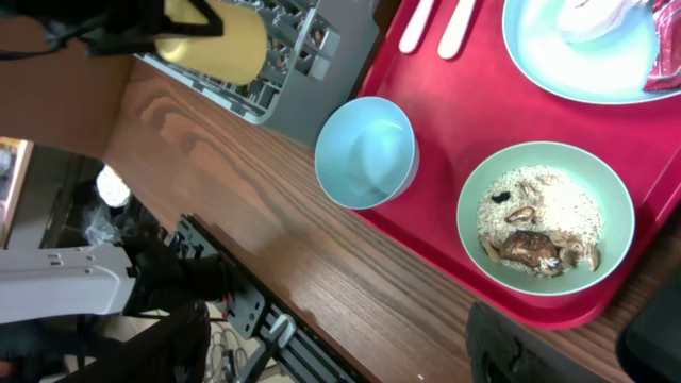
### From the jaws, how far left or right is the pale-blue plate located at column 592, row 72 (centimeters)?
Right 21.6cm.

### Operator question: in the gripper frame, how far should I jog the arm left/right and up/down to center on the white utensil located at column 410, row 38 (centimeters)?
Right 8.0cm; up 6.6cm.

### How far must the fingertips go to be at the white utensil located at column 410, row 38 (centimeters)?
36.7cm.

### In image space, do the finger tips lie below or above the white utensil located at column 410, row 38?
Below.

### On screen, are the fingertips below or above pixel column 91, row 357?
Above.

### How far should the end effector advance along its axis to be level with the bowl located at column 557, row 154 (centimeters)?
19.3cm.

